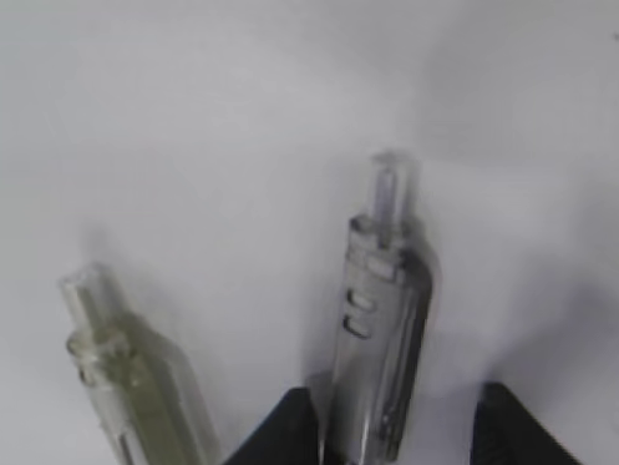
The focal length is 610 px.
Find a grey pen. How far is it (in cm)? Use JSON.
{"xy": [376, 327], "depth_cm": 10.3}
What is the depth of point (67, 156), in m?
0.110
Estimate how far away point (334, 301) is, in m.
0.114
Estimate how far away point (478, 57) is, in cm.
9.6
